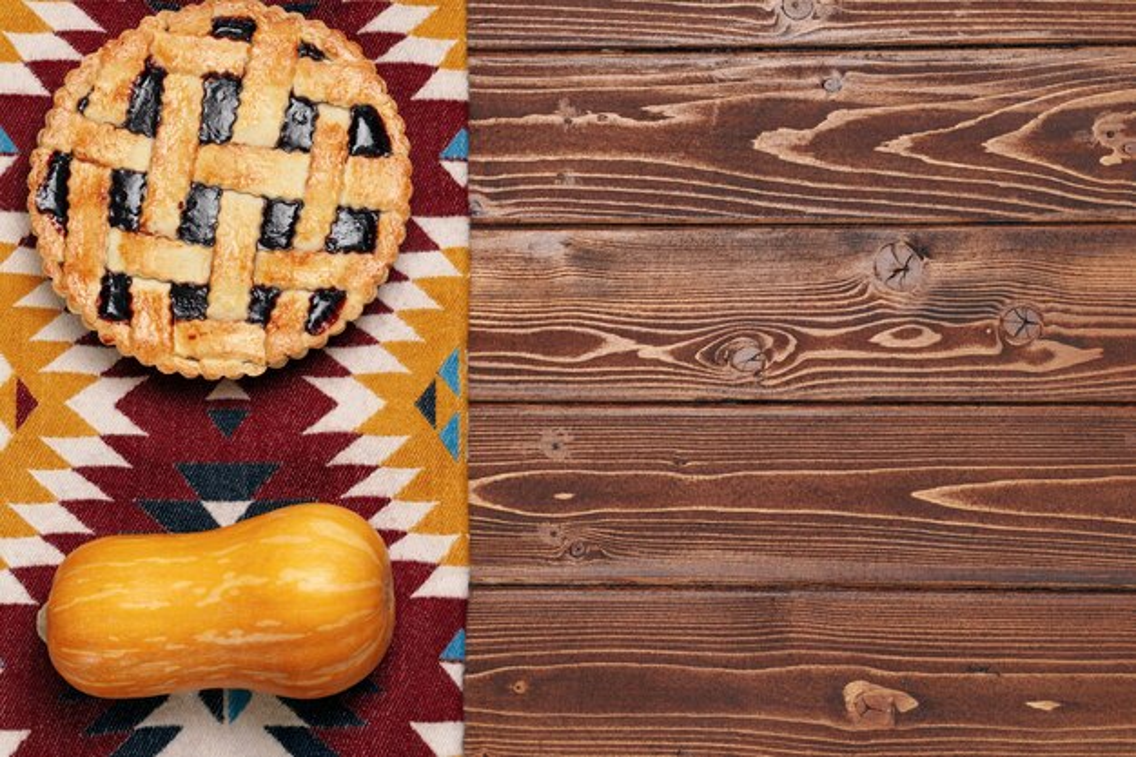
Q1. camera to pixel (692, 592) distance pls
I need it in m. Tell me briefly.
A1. Roughly 1.22m.

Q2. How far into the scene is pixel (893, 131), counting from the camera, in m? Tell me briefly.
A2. That's 1.23m.

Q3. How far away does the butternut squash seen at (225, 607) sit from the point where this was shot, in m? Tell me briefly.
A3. It's 1.12m away.

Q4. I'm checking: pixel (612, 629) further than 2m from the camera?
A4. no

